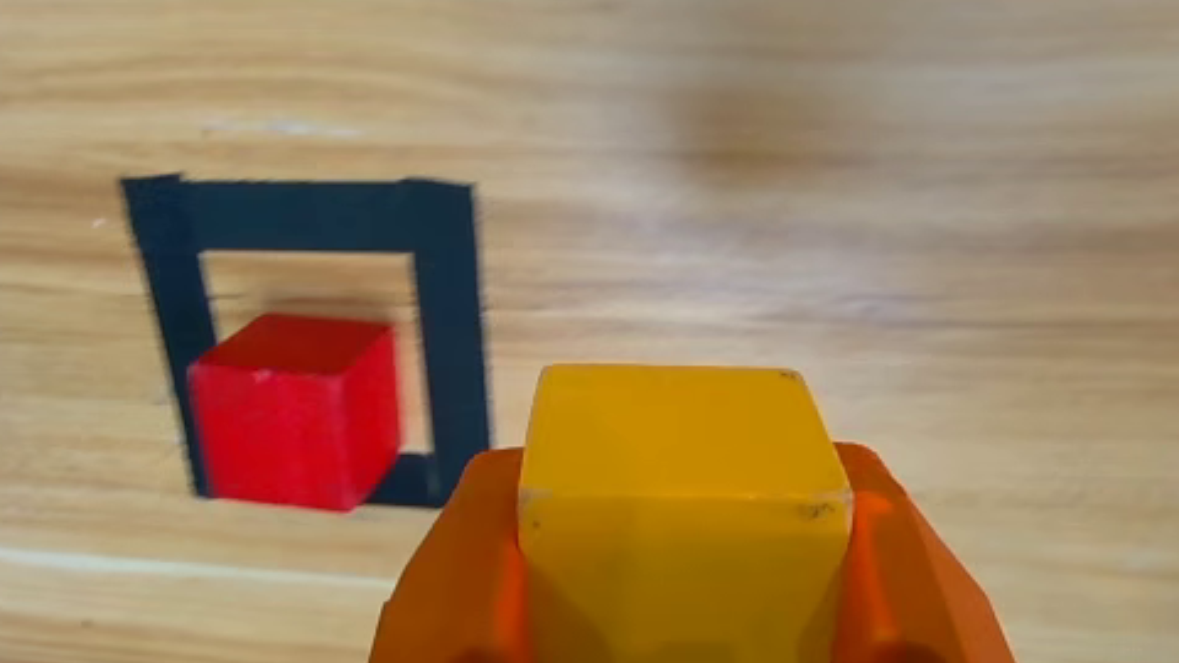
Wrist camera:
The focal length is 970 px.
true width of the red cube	5.5cm
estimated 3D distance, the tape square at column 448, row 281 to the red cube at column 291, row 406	5.5cm
